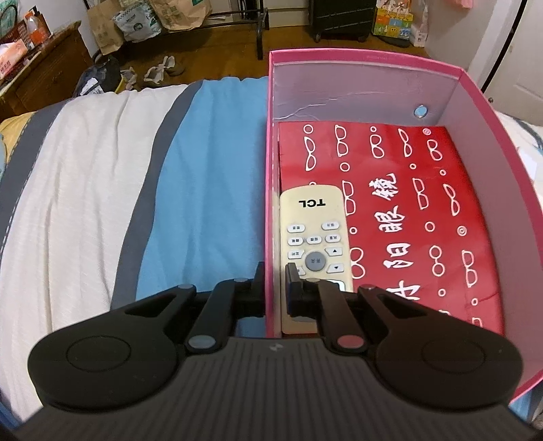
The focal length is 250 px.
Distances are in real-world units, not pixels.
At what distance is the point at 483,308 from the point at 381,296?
0.17m

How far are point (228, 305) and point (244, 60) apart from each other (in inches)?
48.68

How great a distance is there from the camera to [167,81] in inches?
39.35

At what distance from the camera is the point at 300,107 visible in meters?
0.26

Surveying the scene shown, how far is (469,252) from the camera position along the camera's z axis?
0.603 ft

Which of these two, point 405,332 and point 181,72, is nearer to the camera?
point 405,332

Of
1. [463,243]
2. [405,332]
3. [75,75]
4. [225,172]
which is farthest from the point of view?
[75,75]

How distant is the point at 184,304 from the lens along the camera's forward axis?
79 millimetres

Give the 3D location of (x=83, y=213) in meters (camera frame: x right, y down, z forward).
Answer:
(-0.236, 0.004, 0.252)

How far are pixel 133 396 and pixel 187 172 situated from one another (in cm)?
25.3

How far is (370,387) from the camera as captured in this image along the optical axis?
4.3 centimetres

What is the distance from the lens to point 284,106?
0.843 feet

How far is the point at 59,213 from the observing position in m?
0.25

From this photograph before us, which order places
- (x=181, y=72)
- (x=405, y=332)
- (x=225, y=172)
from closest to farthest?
(x=405, y=332), (x=225, y=172), (x=181, y=72)

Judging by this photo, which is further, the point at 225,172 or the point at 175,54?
the point at 175,54

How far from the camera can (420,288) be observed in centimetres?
18.7

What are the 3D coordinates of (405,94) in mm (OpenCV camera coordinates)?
(142, -125, 230)

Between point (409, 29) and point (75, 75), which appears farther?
point (409, 29)

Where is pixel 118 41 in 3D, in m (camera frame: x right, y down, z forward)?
(-0.810, -0.879, 0.926)

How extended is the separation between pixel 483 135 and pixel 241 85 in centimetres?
31.4

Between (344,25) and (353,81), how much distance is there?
4.035ft

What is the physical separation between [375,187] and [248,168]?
0.432ft

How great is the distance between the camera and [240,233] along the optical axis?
0.769ft
